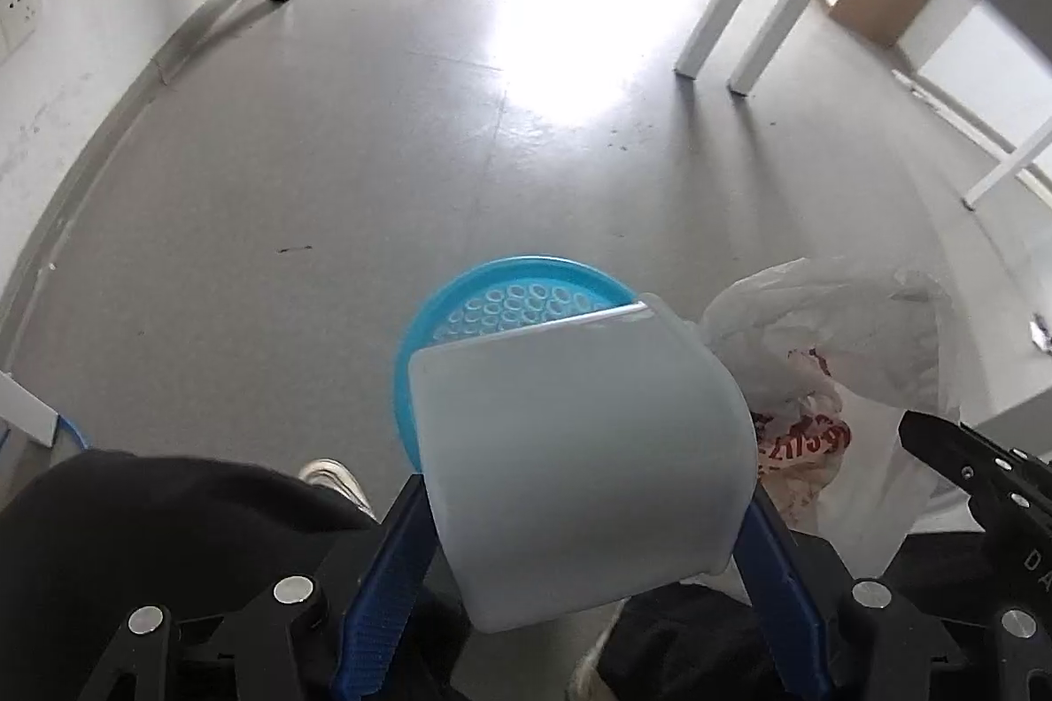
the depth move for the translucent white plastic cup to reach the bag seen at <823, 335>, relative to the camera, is farther
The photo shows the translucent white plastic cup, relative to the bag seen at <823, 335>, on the left.
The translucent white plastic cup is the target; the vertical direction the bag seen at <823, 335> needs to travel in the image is down.
